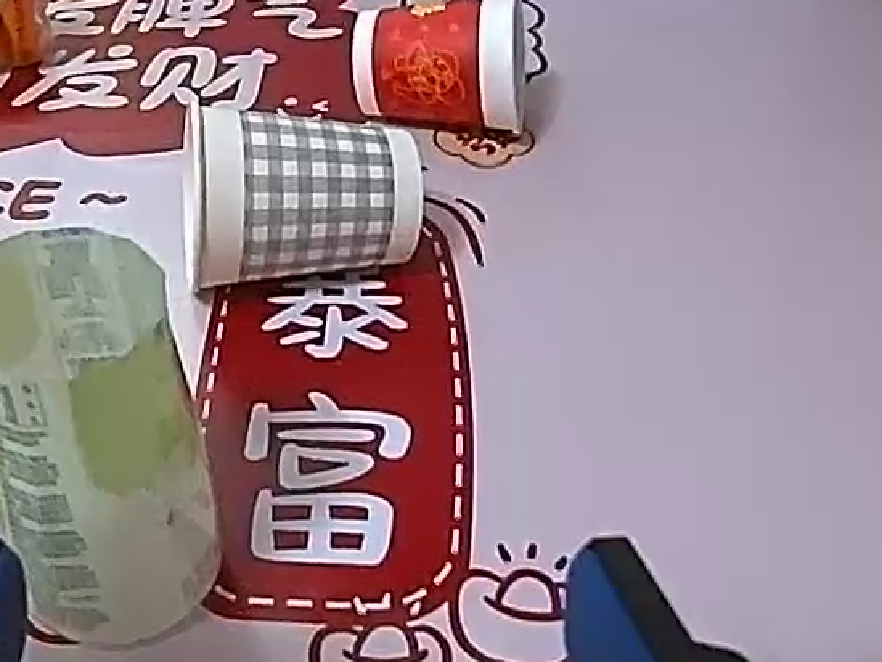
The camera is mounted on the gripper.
Q1. How wide does the hand have to open to take the red paper cup seen at 429,60?
A1. 8.0 centimeters

